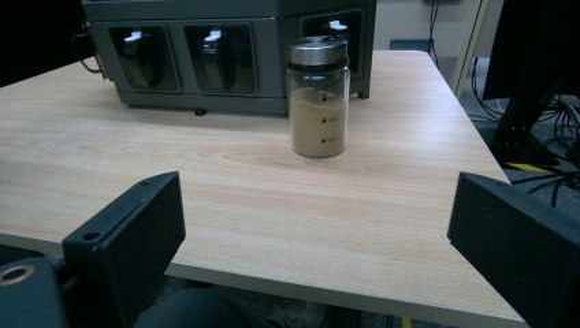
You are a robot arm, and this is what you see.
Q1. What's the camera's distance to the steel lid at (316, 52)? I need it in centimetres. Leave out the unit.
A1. 23.4

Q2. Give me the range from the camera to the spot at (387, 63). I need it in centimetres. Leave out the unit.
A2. 55.6

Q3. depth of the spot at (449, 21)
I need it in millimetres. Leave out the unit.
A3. 1450

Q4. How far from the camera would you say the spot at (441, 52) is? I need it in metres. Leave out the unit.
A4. 1.536

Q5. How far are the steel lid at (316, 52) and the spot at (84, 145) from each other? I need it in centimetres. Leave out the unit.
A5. 28.3

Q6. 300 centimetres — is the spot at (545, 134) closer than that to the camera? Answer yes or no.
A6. Yes.

